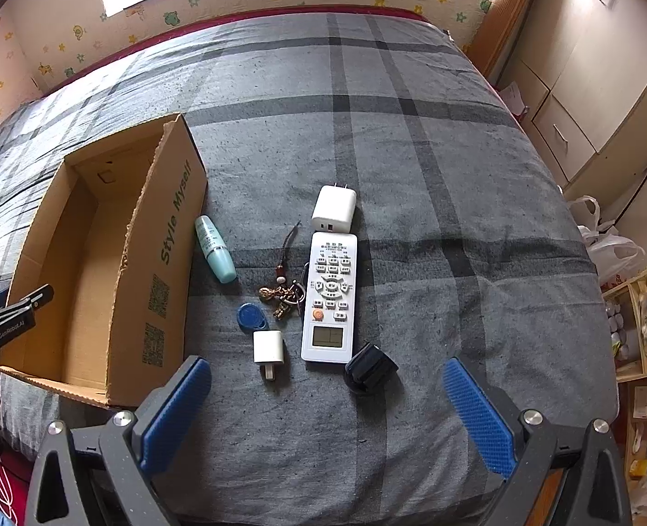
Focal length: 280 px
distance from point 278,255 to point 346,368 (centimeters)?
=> 14.0 cm
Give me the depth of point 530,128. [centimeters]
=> 91.9 cm
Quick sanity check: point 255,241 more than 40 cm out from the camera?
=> no
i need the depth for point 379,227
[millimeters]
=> 314 mm
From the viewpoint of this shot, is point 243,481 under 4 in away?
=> no
